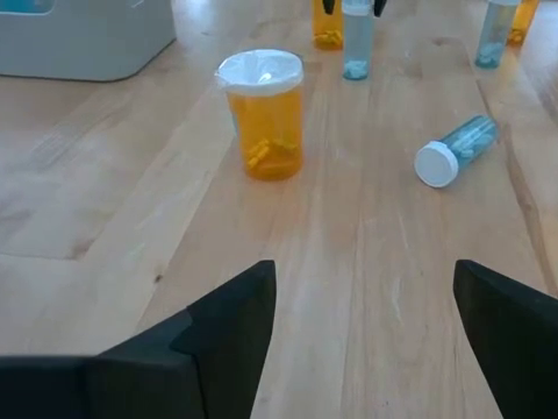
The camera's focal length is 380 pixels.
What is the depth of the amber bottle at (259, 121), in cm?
21.8
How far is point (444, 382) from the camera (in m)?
0.15
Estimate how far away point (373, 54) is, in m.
0.37
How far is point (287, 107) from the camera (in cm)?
20.3
